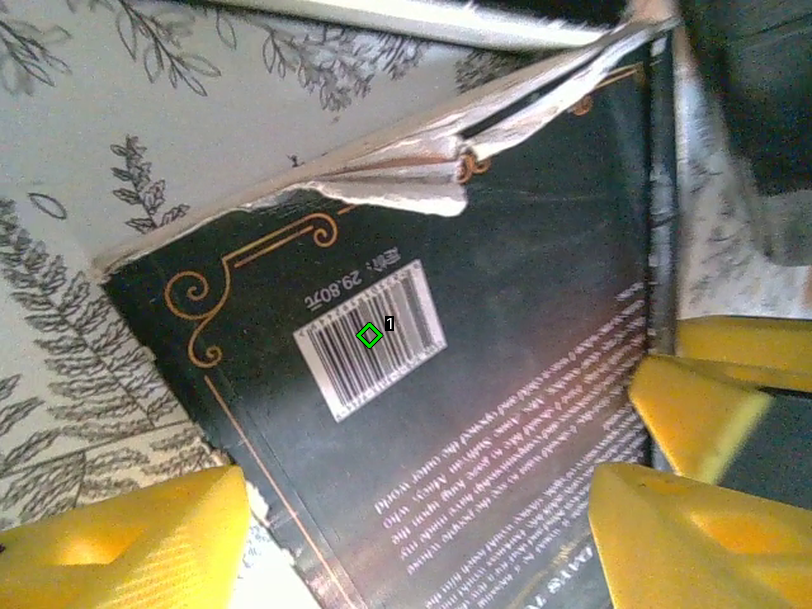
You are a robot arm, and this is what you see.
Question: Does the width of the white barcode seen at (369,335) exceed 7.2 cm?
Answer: no

